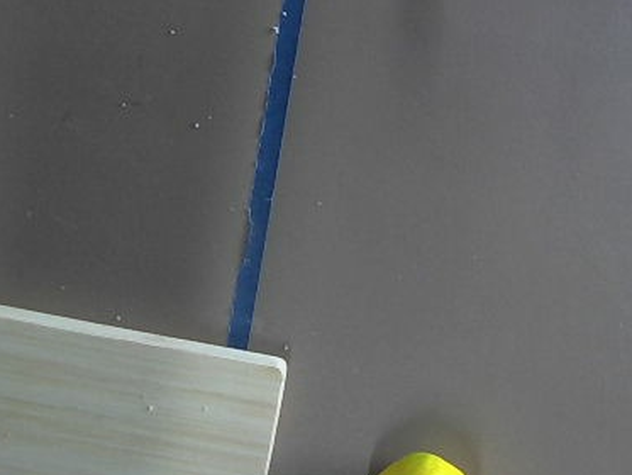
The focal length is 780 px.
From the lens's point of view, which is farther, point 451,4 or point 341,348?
point 341,348

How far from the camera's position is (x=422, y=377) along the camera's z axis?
37.1 centimetres

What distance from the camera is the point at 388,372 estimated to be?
14.63 inches

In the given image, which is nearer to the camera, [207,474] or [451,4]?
[451,4]

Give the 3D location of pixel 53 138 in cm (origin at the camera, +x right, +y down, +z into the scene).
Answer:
(-11.9, -4.6, 36.7)

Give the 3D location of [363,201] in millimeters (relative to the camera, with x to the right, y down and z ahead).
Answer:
(22, -17, 362)

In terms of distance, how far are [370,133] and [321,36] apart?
0.162ft

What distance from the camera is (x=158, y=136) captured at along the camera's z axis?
0.364 metres

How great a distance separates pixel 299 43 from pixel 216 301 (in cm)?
12.5

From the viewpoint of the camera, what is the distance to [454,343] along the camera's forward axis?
36.8 centimetres

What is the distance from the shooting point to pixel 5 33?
362 millimetres

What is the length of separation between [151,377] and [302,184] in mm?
110

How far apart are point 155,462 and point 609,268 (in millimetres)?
226

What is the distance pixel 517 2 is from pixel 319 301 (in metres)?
0.166

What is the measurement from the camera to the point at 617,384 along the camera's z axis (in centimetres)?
36.6

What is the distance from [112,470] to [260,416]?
6.9cm

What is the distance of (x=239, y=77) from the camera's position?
35.8 cm

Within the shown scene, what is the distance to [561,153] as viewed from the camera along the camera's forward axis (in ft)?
1.160

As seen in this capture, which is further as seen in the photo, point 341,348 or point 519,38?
point 341,348

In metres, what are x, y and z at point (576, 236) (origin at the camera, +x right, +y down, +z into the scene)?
(0.122, 0.000, 0.358)

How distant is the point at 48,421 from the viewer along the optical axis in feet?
1.213
